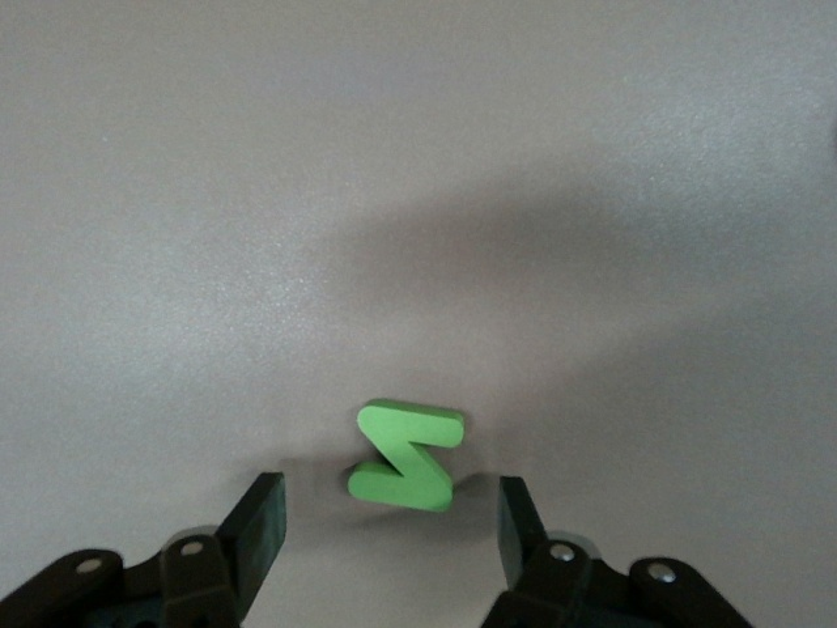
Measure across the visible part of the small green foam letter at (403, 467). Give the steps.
True size: about 3.1 cm
Edges: (398, 505), (414, 405)
Size in the image = sqrt((414 - 398)^2 + (505 - 405)^2) = 101 px
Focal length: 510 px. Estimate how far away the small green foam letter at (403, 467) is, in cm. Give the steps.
Distance = focal length * true size / size in the image = 510 * 3.1 / 101 = 15.7 cm
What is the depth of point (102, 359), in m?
0.159
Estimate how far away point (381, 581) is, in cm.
16.3
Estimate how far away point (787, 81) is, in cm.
14.5
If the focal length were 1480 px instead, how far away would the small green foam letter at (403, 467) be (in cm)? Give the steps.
Distance = focal length * true size / size in the image = 1480 * 3.1 / 101 = 45.4 cm
